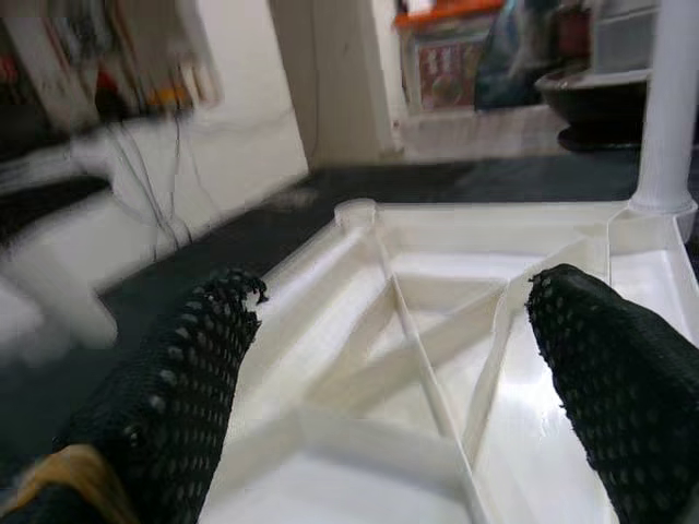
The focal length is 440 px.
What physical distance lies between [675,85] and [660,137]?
0.139ft

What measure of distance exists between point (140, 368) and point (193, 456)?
0.017 metres

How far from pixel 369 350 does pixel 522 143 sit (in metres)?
1.023

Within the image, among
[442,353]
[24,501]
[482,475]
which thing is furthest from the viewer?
[442,353]

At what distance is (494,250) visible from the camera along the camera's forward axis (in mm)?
454

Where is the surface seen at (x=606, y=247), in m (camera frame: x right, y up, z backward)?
(0.219, 0.009, -0.379)

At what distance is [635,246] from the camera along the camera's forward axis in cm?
37.7

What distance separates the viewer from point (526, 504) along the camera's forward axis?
0.686 ft

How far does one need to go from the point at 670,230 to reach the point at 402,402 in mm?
277

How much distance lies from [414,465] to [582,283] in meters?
0.182

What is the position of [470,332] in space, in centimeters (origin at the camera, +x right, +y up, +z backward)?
(8.7, -5.5, -32.4)

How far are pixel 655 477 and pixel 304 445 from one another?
0.236 meters

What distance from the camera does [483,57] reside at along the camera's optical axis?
3.793 ft

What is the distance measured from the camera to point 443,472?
0.745 ft

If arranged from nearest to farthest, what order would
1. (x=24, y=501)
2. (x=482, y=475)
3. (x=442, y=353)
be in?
(x=24, y=501), (x=482, y=475), (x=442, y=353)

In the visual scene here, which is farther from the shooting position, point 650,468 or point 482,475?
point 482,475

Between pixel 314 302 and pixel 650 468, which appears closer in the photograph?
pixel 650 468

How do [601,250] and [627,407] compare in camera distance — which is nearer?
[627,407]

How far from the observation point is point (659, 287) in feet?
1.076

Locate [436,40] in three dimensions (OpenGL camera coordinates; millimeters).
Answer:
(233, 592, -1205)

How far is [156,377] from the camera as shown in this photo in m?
0.063

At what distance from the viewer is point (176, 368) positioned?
66 mm

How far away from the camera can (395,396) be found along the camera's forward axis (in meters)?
0.290
